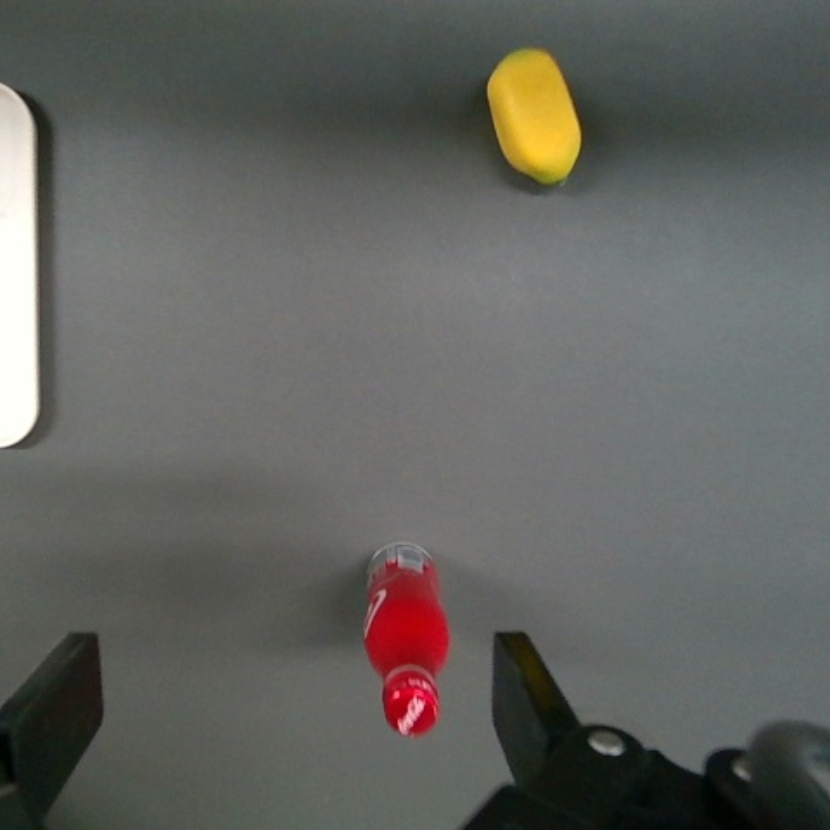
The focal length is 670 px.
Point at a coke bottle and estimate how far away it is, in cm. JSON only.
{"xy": [405, 632], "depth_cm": 37.8}
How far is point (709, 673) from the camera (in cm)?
50.9
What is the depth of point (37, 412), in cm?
51.1
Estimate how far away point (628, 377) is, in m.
0.485
